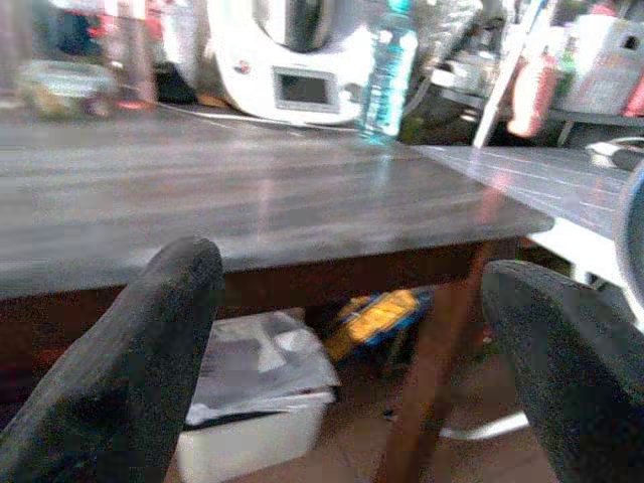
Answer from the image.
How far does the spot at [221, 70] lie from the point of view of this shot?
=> approximately 67.6 cm
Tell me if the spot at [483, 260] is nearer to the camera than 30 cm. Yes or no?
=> no
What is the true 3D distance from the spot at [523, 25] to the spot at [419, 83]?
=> approximately 24.9 cm
